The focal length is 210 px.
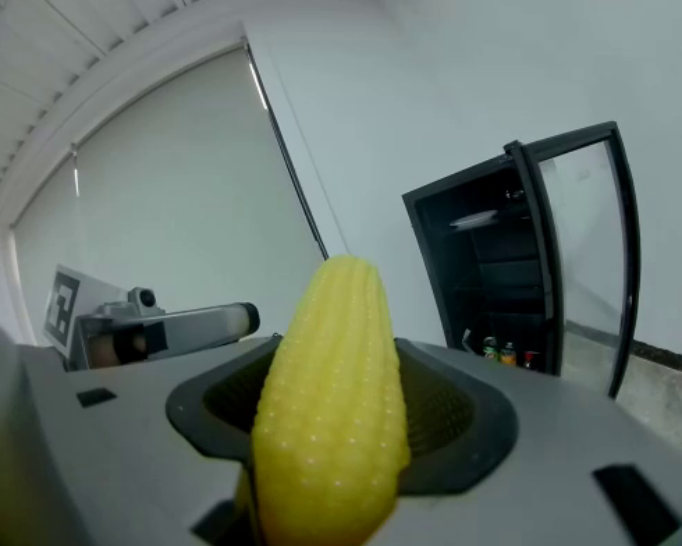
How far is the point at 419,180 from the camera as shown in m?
1.024

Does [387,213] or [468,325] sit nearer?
[468,325]

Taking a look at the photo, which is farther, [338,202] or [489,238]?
[338,202]

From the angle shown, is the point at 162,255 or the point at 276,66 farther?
the point at 162,255

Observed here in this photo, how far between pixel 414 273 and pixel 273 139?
1183 millimetres

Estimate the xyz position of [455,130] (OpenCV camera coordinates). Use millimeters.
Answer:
(698, -835, 984)

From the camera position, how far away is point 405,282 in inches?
43.94

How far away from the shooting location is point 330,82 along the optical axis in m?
0.875

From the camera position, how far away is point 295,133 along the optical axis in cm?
91.9

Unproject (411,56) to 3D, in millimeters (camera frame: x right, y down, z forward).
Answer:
(451, -1347, 869)

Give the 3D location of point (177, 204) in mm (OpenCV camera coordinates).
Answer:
(-1064, -408, 1114)

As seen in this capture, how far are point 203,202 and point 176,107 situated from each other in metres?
0.778

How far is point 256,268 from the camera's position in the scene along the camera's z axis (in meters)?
1.258

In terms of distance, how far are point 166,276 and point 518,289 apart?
6.380 ft

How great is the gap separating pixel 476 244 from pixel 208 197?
150.1cm

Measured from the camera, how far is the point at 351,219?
1027mm

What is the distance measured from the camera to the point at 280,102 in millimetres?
878

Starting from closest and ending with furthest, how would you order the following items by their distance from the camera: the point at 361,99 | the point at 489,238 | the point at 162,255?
the point at 489,238
the point at 361,99
the point at 162,255

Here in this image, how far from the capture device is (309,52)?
82.2cm

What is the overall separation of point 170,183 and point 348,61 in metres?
1.365

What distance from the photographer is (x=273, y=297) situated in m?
1.302

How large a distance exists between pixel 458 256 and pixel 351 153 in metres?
0.718

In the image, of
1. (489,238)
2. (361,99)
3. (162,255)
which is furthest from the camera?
(162,255)
